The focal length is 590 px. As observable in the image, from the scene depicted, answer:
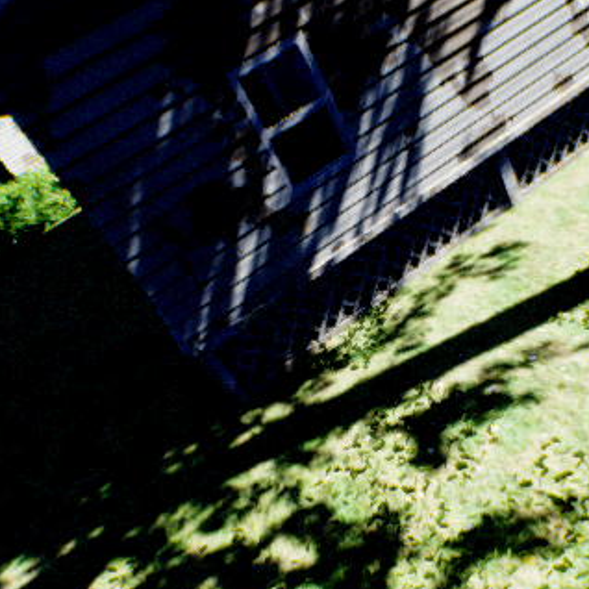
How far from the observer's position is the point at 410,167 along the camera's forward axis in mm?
7908

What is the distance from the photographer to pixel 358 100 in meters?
7.42

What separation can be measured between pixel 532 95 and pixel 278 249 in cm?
434

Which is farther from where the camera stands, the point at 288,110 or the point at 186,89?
the point at 288,110

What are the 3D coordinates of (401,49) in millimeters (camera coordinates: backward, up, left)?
(-7435, 3057, -1369)

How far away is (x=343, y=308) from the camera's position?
26.9 ft

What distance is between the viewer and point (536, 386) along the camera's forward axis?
5552 millimetres

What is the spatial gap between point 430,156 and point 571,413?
13.8ft

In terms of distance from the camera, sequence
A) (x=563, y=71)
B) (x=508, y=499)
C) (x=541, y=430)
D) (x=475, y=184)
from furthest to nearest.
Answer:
1. (x=475, y=184)
2. (x=563, y=71)
3. (x=541, y=430)
4. (x=508, y=499)

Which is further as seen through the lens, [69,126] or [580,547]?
[69,126]

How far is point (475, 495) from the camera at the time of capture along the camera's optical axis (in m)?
4.91

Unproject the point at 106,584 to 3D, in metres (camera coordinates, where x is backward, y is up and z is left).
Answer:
(-6.49, -3.10, 1.96)

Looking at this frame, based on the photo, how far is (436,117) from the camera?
7.85 metres

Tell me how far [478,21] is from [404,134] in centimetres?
178

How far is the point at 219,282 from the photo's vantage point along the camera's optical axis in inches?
292

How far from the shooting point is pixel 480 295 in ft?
23.9

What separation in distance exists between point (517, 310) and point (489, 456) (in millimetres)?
2149

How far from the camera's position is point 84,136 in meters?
6.52

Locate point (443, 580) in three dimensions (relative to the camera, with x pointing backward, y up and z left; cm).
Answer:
(-443, -224, -118)

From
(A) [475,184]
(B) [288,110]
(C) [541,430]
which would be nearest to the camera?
(C) [541,430]

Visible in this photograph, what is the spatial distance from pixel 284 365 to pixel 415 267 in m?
2.45

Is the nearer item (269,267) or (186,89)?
(186,89)

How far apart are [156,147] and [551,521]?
541 centimetres
